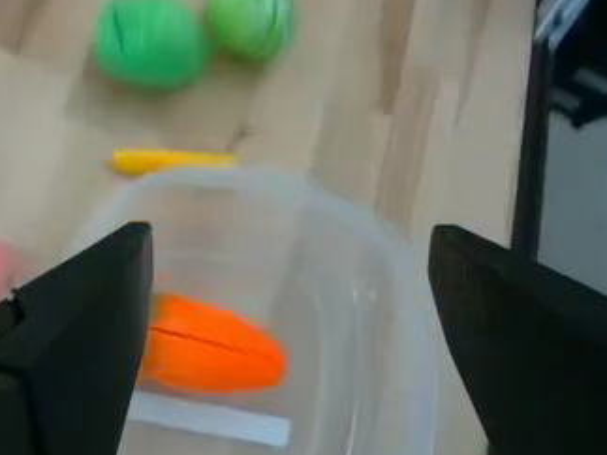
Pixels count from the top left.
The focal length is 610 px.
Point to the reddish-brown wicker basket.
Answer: No reddish-brown wicker basket in view, so I can't say.
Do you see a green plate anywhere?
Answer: Nope.
